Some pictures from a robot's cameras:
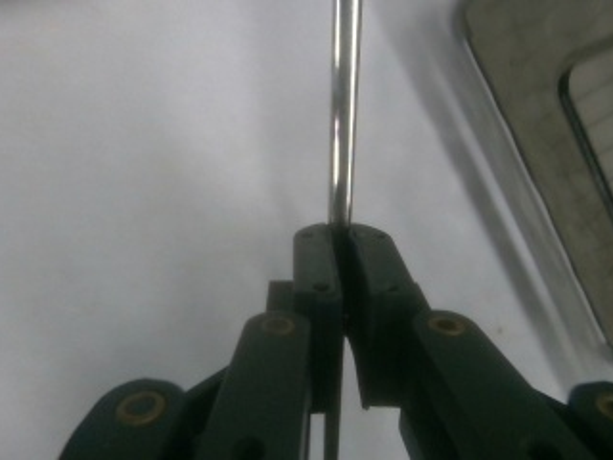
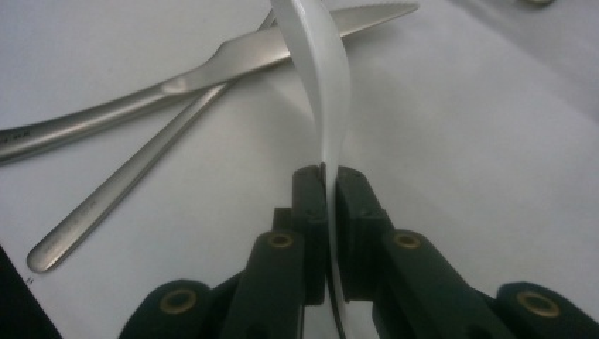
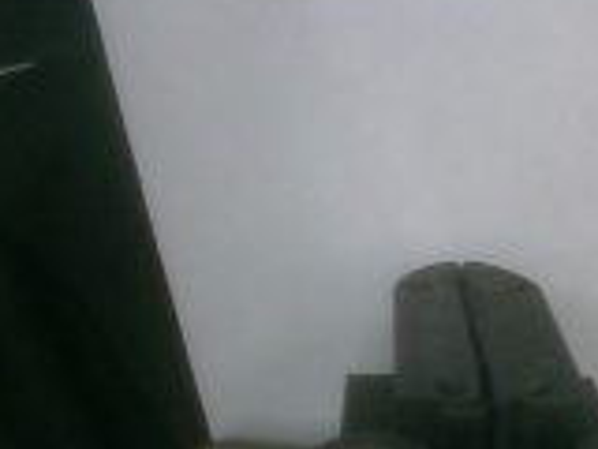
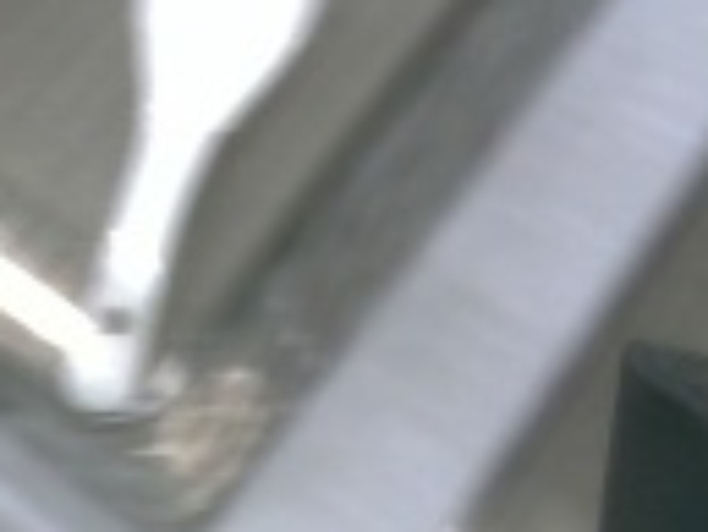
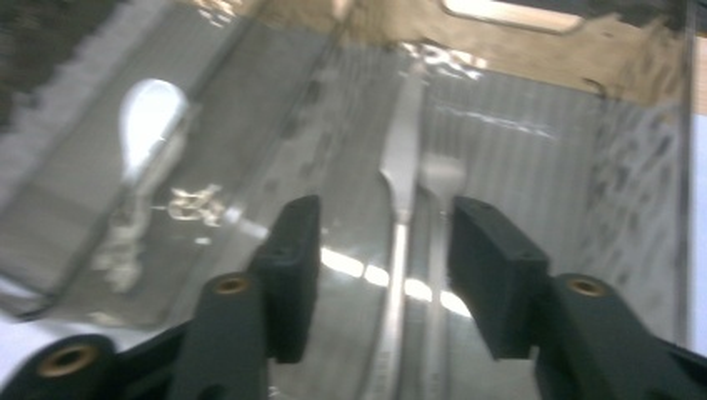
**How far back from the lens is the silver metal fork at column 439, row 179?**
22.0 centimetres

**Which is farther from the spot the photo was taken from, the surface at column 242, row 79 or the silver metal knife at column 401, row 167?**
the silver metal knife at column 401, row 167

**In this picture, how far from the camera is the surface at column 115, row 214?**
14.3 centimetres

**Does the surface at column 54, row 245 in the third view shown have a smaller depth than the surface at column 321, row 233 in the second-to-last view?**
yes

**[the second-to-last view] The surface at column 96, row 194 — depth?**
27.8 centimetres

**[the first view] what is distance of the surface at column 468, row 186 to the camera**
14.4 centimetres

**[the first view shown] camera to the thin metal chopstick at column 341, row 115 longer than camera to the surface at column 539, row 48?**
no

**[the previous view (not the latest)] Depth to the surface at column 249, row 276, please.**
26.7 centimetres

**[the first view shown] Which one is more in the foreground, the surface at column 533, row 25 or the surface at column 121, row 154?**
the surface at column 533, row 25

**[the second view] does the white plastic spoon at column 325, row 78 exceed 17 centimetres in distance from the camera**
no

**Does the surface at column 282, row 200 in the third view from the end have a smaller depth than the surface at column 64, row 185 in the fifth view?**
yes

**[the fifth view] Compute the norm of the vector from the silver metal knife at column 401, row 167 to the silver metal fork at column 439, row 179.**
2.4 centimetres

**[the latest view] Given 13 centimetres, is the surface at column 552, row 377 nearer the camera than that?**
yes

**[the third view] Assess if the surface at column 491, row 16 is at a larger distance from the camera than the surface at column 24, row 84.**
no

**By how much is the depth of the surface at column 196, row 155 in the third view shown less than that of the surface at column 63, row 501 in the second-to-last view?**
12.0 centimetres

